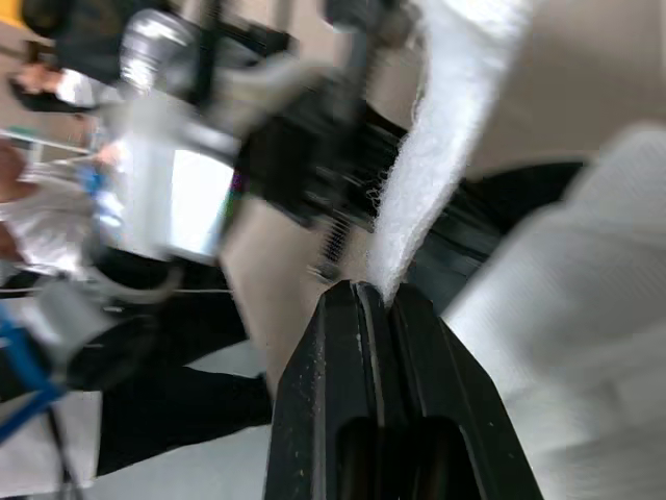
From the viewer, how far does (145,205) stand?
10.7cm

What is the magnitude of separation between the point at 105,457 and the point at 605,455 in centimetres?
78.4

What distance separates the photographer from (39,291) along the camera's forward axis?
0.24m

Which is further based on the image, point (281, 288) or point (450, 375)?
point (281, 288)

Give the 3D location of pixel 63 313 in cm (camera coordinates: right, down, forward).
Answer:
(-15.6, 3.4, 23.9)

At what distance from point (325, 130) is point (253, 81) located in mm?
30

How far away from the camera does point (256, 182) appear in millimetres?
151

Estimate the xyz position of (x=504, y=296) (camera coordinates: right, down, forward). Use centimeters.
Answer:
(5.3, 1.3, 12.5)

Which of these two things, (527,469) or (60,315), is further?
(60,315)

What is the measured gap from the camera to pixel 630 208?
0.11 m

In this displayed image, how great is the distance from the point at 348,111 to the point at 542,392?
4.25 inches

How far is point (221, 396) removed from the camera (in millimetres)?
851

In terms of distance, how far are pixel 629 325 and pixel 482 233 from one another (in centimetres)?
4.6

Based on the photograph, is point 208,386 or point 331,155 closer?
point 331,155

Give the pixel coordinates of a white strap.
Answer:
(442, 145)

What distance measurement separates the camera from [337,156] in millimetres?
140

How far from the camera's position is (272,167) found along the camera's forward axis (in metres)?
0.15

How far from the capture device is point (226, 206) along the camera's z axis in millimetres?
111
